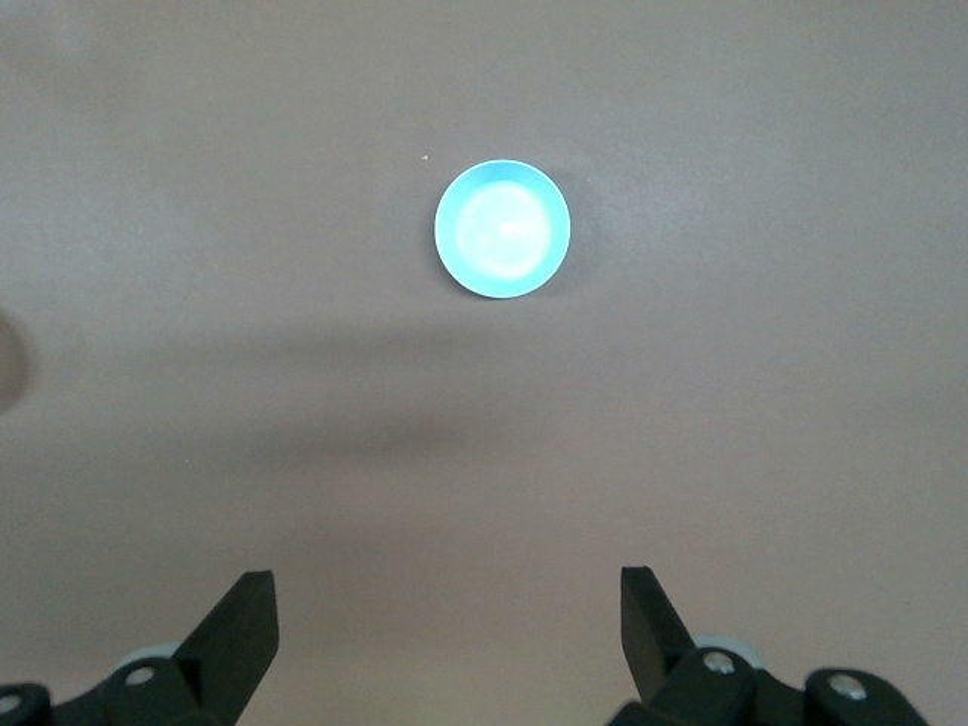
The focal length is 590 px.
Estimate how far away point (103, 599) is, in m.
0.63
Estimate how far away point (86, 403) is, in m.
0.60
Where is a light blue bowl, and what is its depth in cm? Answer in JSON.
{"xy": [502, 226], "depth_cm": 55.1}
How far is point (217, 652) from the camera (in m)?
0.12
